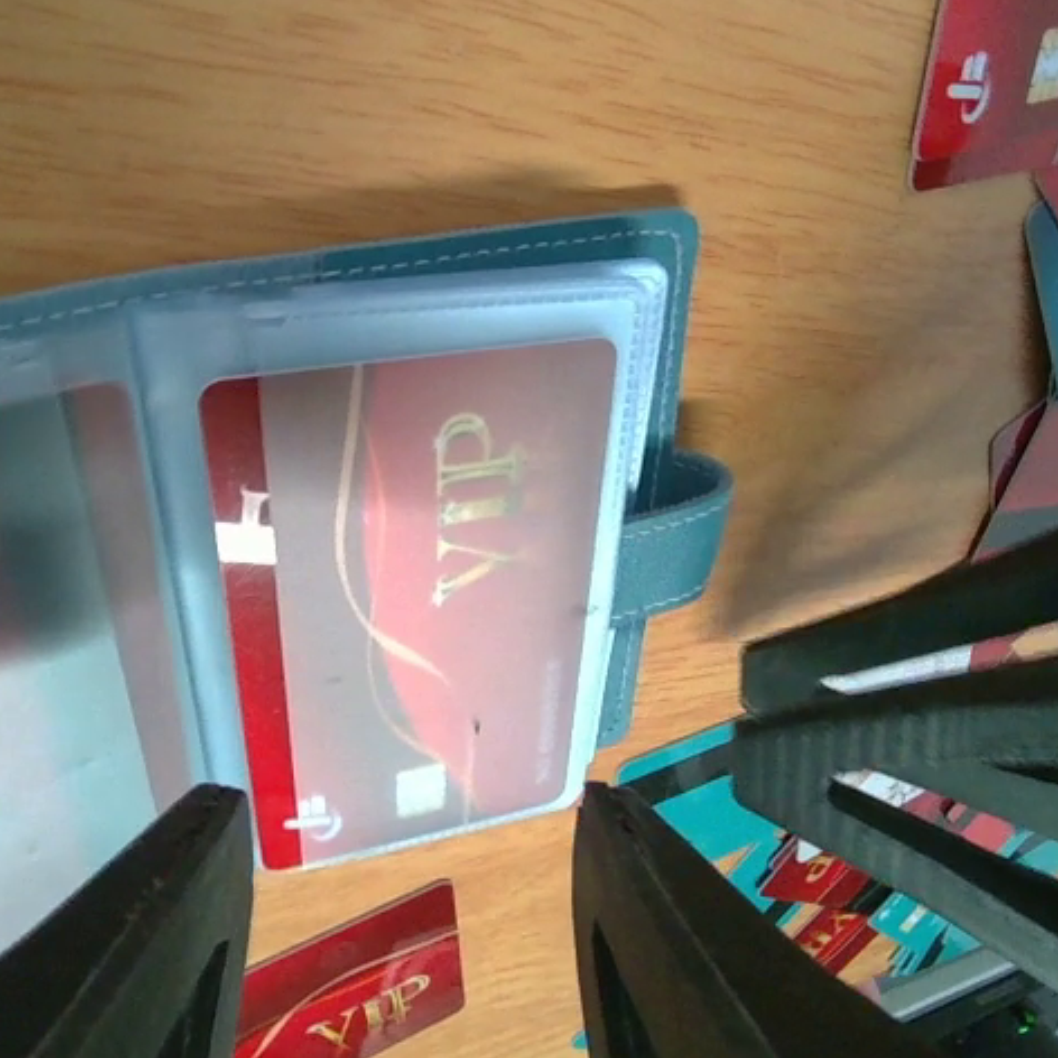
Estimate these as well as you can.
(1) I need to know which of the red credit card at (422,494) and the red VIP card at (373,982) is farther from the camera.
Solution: the red VIP card
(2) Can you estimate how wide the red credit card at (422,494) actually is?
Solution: 53 millimetres
